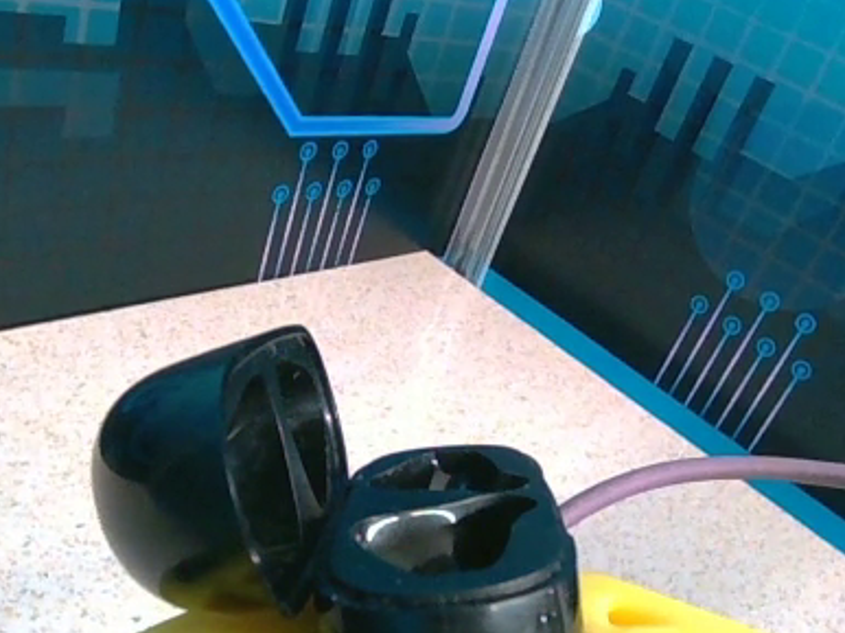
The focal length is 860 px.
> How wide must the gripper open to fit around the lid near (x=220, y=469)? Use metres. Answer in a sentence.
Width-wise, the lid near (x=220, y=469) comes in at 0.026 m.
